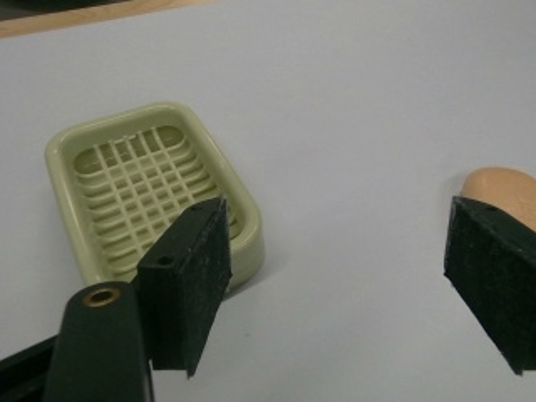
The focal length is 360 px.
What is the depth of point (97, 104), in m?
0.27
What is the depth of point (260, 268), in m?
0.20
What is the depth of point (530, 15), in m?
0.43
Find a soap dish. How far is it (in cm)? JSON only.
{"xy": [149, 196], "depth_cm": 20.2}
